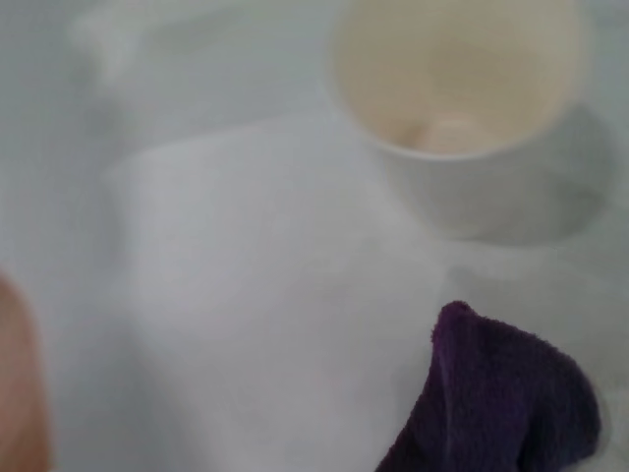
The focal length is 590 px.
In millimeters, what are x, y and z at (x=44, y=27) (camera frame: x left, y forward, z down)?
(161, 351, -123)

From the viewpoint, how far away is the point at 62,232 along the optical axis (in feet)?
0.97

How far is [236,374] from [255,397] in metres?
0.01

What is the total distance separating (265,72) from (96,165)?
3.89 inches

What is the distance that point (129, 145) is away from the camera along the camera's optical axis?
30.8cm

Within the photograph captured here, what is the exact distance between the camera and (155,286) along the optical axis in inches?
10.76

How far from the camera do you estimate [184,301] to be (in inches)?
10.53

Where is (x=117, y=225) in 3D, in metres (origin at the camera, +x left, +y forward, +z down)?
(0.099, 0.290, -0.006)

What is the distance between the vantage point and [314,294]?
25.5 centimetres

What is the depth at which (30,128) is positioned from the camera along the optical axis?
0.33 metres

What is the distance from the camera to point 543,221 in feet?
0.80

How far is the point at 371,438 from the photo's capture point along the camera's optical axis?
9.03 inches

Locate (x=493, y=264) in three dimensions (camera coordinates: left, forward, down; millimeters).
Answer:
(-70, 242, 11)

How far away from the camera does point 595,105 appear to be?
25.7 cm

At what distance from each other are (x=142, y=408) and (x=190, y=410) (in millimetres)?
21

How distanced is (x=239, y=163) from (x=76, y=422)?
0.446 ft
